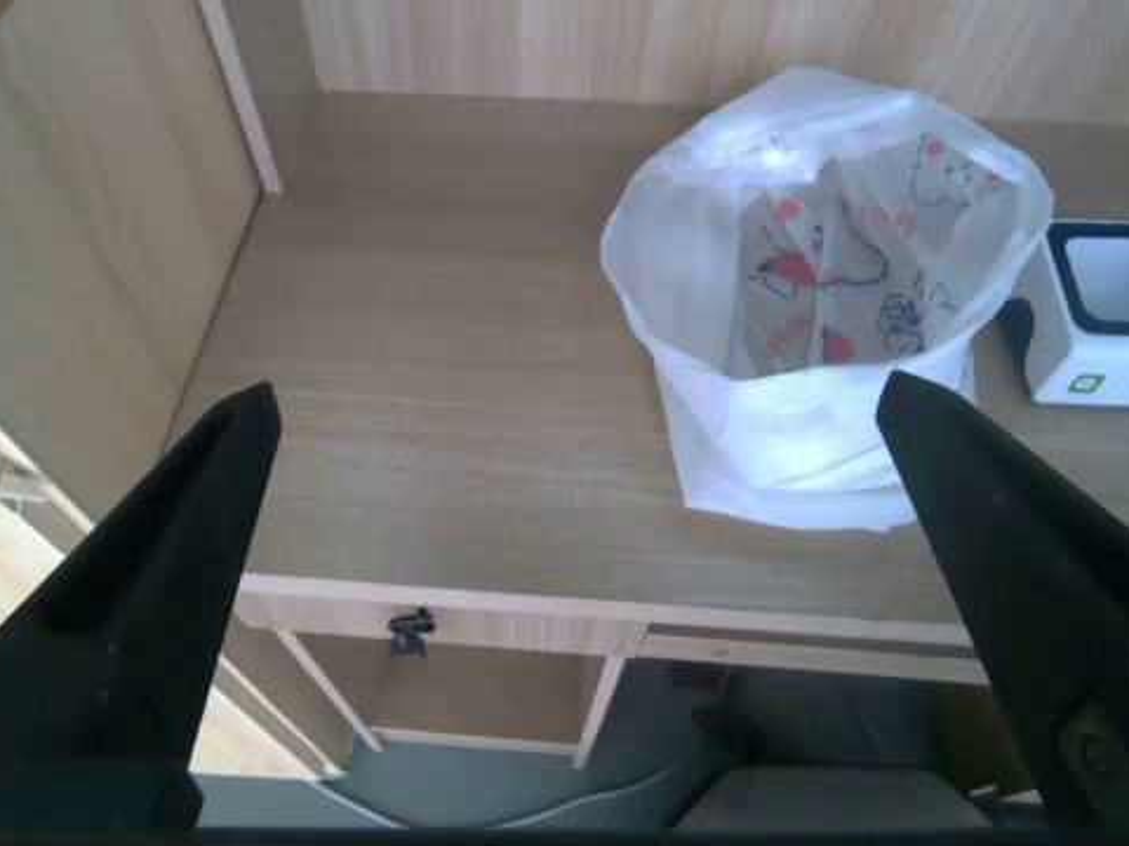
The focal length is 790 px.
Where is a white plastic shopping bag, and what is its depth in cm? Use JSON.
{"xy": [784, 424], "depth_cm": 39.4}
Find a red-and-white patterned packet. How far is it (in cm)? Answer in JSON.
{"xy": [822, 259], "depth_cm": 57.1}
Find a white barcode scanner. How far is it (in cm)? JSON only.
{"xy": [1120, 306], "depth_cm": 47.9}
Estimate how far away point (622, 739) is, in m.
1.049
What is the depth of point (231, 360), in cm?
52.8
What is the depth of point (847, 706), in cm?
106.6
